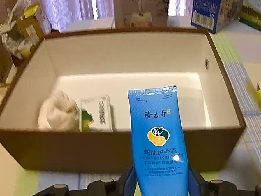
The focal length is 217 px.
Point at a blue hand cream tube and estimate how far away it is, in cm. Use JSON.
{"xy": [158, 150], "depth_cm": 16.0}
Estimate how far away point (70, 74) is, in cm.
46.1
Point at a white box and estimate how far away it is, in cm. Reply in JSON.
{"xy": [141, 0], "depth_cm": 45.0}
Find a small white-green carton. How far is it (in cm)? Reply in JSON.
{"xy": [97, 113], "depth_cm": 36.0}
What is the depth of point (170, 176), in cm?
14.9
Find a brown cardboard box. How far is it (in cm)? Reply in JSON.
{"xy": [116, 150], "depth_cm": 26.5}
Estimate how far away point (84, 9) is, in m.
1.364
